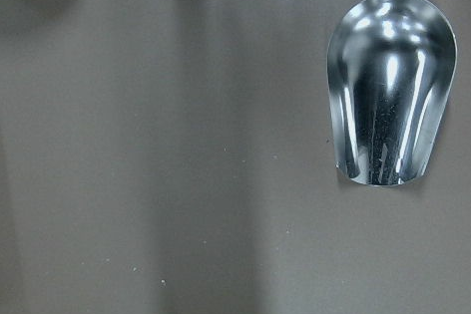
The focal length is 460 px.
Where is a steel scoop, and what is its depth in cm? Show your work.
Position in the image: (392, 90)
Edges: (326, 57), (456, 57)
Apparent span = 456 - 326 = 130 px
Actual span ≈ 9.5 cm
Distance from the camera = focal length * actual span / apparent span = 460 * 9.5 / 130 = 33.6 cm
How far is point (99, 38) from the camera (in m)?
0.395
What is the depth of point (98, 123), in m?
0.394
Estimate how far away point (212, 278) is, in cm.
38.6
